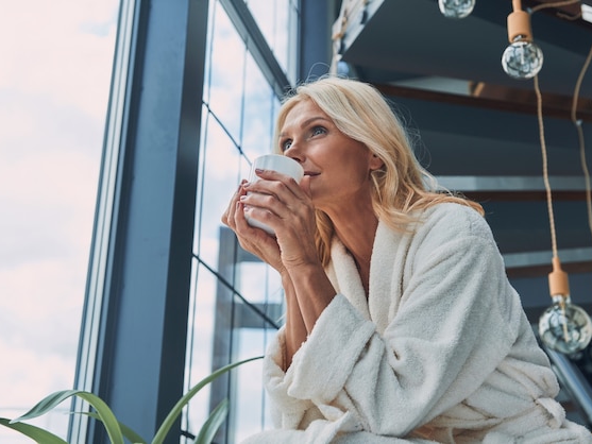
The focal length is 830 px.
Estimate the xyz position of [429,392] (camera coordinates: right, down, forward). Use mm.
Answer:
(183, 233, 1127)

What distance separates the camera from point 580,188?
490 centimetres

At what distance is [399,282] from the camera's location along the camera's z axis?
1.39 metres

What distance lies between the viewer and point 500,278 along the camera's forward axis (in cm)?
132

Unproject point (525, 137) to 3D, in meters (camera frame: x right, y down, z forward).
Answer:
(1.32, -0.48, 4.72)

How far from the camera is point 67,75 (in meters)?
2.41

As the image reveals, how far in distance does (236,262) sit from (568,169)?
2480mm

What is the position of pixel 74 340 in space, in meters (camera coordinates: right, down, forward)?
(-0.63, 0.34, 2.36)

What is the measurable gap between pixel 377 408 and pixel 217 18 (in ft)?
8.58

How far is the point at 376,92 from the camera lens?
1.62 m

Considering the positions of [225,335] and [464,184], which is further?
[464,184]

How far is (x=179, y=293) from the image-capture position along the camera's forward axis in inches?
100

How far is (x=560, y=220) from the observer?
16.8ft

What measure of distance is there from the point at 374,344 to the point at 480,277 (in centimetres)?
22

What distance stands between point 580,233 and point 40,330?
394 centimetres

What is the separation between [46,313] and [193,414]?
30.9 inches

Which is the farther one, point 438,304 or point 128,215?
point 128,215

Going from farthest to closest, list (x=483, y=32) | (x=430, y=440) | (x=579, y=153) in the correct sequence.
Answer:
(x=579, y=153) > (x=483, y=32) > (x=430, y=440)

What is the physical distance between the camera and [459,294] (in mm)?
1244

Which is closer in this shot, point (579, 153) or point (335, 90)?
point (335, 90)

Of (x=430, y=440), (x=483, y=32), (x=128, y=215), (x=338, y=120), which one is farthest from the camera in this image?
(x=483, y=32)

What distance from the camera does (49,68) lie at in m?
2.32

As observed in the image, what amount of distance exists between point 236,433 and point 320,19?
2805 mm
